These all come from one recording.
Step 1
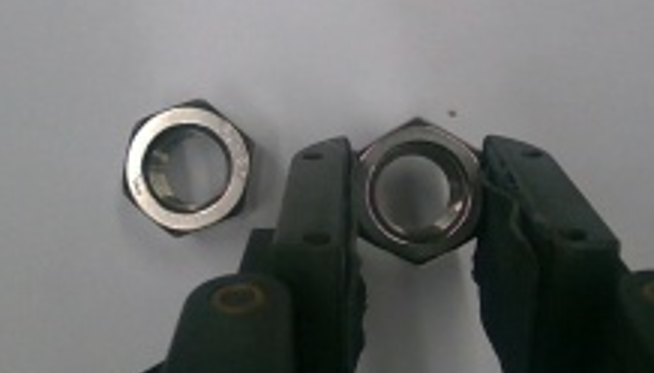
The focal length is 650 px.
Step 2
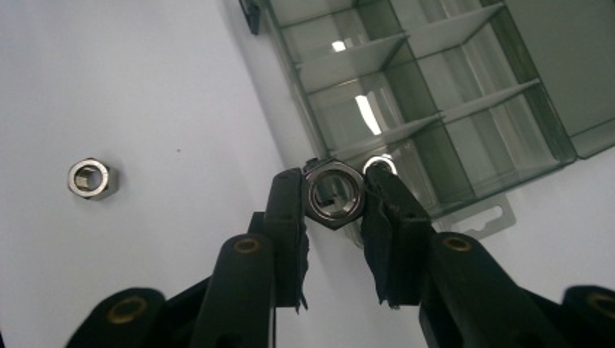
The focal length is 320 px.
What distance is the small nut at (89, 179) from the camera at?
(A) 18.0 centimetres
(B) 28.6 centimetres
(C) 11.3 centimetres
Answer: A
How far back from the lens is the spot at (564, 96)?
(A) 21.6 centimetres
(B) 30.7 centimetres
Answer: A
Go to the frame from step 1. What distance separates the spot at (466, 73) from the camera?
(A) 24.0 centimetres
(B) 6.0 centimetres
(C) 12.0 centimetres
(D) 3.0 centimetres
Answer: C
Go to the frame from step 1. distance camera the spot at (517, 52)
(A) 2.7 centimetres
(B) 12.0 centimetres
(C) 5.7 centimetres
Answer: B
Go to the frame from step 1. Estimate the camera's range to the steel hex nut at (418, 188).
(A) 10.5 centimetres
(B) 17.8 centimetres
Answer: A
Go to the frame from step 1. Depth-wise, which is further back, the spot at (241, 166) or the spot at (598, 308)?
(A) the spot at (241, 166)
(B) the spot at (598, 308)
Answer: A
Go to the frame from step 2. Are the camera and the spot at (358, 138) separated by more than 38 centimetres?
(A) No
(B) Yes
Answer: A
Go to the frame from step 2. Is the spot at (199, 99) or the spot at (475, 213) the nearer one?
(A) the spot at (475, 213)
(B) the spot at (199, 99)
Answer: A
